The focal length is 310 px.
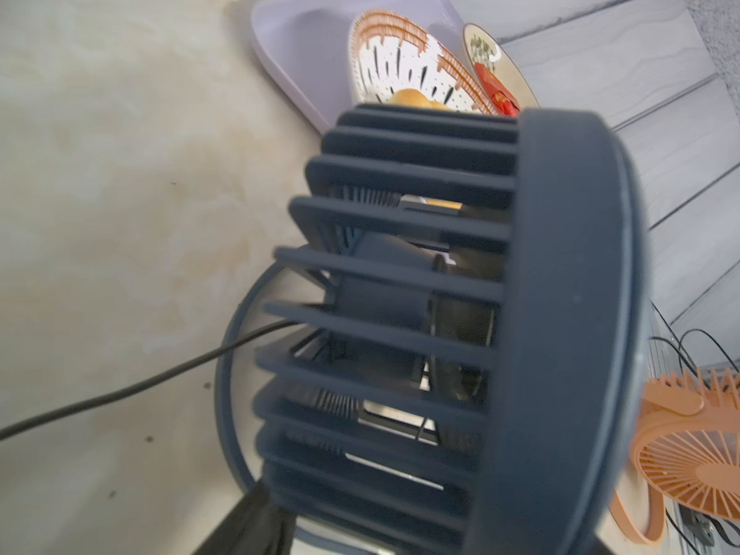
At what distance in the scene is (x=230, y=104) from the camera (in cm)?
16.9

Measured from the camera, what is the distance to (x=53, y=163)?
4.61 inches

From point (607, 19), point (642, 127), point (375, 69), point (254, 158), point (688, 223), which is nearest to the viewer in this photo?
point (254, 158)

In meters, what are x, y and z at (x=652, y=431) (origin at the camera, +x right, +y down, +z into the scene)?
(0.252, 0.128, 0.255)

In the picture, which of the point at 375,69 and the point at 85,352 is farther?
the point at 375,69

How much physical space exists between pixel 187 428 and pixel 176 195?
8.7 centimetres

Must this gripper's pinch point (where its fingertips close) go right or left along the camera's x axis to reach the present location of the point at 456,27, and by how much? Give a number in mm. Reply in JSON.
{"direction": "right", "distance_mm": 100}

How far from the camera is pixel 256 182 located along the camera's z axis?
6.34 inches

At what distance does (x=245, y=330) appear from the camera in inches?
5.18

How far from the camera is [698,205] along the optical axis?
496 millimetres

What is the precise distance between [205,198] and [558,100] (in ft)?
1.788

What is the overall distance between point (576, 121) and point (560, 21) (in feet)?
1.730

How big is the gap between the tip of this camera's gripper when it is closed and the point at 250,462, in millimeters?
55

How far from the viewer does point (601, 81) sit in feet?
1.473

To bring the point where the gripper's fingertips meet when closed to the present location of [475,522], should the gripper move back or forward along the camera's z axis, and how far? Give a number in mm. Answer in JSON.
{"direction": "back", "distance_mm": 45}

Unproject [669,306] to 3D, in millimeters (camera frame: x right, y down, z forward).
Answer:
(640, 58, 623)

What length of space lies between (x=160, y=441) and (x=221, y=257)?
6.7 cm

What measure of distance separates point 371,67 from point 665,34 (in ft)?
1.547

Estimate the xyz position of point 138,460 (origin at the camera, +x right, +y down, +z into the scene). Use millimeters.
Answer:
(-72, 54, 100)

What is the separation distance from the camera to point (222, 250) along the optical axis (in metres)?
0.139

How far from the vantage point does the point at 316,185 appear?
73 mm

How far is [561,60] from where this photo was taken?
1.476ft

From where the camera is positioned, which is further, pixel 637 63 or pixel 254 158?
pixel 637 63

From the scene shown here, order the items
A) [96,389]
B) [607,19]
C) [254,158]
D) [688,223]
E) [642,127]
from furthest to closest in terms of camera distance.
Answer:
[688,223] → [642,127] → [607,19] → [254,158] → [96,389]

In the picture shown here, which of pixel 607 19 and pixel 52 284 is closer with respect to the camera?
pixel 52 284

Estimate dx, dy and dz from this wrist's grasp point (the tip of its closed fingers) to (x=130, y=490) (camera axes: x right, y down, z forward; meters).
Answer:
(-0.079, 0.006, 0.004)

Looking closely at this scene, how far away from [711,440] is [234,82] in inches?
16.49
